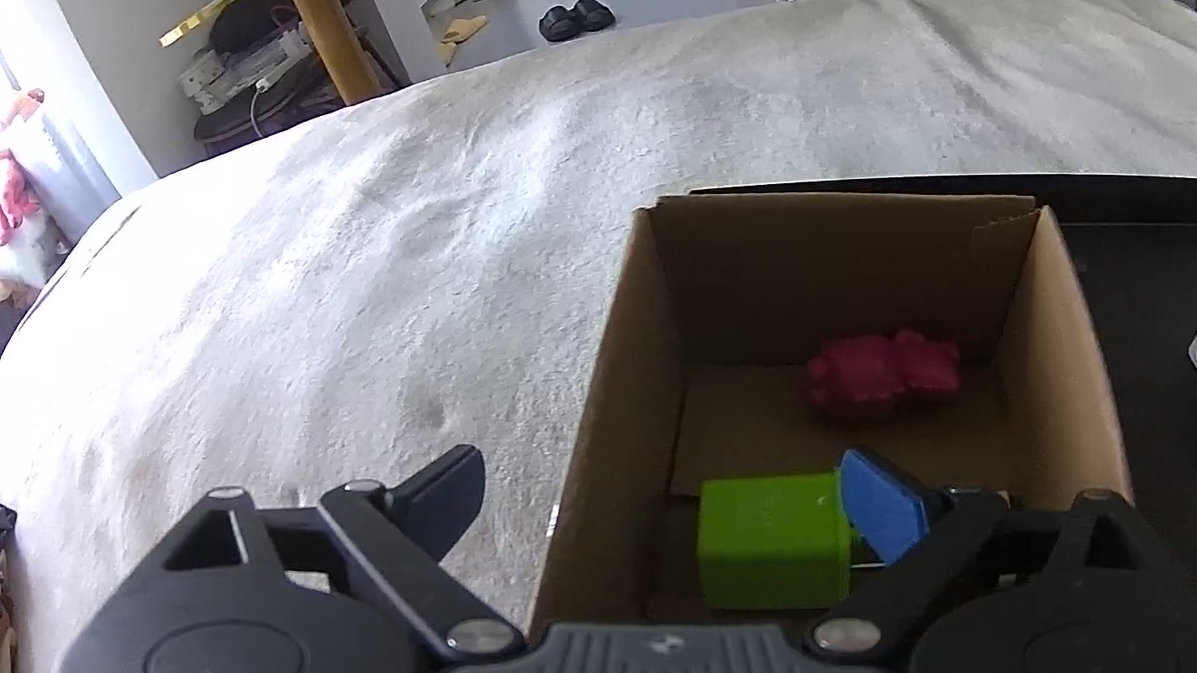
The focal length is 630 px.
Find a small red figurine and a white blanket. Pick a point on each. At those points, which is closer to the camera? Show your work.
Small red figurine: pixel (862, 379), depth: about 21.8 cm
White blanket: pixel (385, 284), depth: about 40.4 cm
Depths: 21.8 < 40.4
Closer to the camera: small red figurine
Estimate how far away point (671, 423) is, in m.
0.240
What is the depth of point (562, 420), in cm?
28.3
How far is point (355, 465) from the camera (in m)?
0.293
